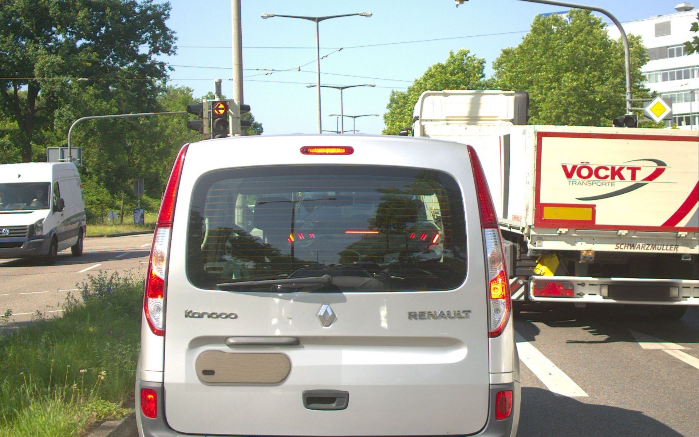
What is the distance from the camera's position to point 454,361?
211 inches

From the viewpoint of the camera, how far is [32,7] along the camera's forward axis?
2640 inches

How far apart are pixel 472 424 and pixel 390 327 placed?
0.55m

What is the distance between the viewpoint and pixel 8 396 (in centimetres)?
743

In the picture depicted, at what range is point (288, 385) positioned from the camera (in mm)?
5484

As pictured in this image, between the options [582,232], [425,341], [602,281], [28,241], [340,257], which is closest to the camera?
[425,341]

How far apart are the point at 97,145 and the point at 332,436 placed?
2526 inches

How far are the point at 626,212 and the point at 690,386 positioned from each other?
3.04 meters

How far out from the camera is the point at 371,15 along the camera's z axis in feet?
197

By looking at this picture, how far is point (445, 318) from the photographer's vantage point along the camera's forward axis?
5.35 meters

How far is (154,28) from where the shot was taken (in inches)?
2950

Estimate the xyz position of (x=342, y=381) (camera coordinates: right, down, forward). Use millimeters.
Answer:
(-21, 709, 5312)

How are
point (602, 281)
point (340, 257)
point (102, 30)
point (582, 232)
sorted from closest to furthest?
point (340, 257) < point (582, 232) < point (602, 281) < point (102, 30)

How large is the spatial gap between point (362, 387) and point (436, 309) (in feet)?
1.51

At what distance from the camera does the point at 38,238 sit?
3103cm

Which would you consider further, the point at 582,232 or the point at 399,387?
the point at 582,232

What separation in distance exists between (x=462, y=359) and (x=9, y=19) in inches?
2623

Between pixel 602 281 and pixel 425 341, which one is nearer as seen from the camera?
pixel 425 341

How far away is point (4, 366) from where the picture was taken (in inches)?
380

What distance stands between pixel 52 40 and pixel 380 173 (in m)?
72.4

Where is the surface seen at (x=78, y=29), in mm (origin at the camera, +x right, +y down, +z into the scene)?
(-14848, -10111, 68798)

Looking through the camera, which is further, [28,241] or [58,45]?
[58,45]

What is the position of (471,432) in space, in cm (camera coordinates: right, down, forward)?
(54, 93, 537)
